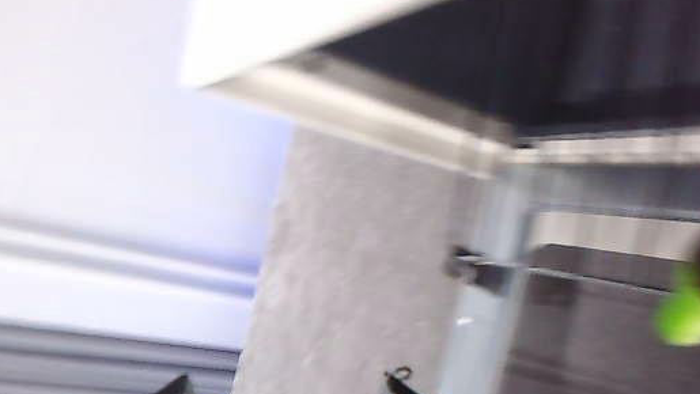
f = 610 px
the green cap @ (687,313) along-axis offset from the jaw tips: 3 cm.
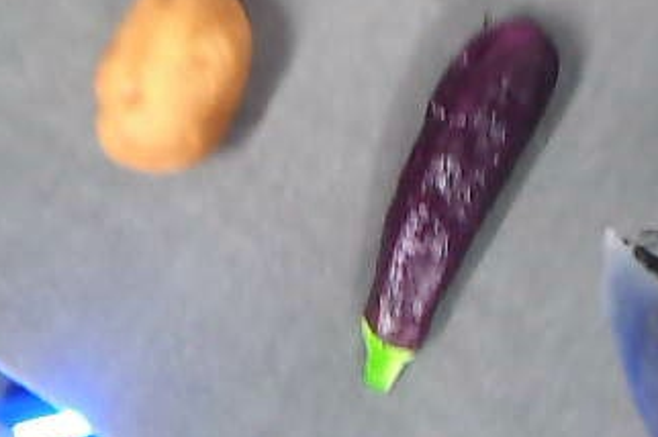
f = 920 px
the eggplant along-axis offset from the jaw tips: 22 cm.
